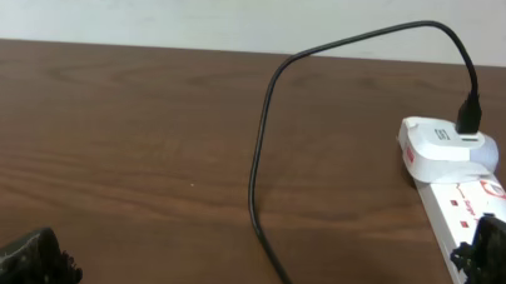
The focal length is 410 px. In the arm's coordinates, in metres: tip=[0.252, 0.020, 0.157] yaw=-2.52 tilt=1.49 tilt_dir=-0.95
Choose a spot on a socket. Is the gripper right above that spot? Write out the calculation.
Socket: at (461, 202)
Spot straight below the gripper: below the image
Offset right in the image ≈ 0.157 m
Offset up in the image ≈ 0.175 m
Image right, in the arm's axes = (cos(yaw), sin(yaw)) = (cos(-2.52), sin(-2.52)) = (-0.813, -0.582)
Image up, in the arm's axes = (-sin(yaw), cos(yaw)) = (0.582, -0.813)
Move = offset right × image right + offset up × image up = 0.157 × (-0.813, -0.582) + 0.175 × (0.582, -0.813) = (-0.026, -0.234) m
Goal = tip + move = (0.252, 0.020) + (-0.026, -0.234) = (0.226, -0.214) m
Distance to move = √((-0.026)² + (-0.234)²) = 0.235 m
Lined up (within 0.02 m)? 0.235 ≥ 0.02, so no
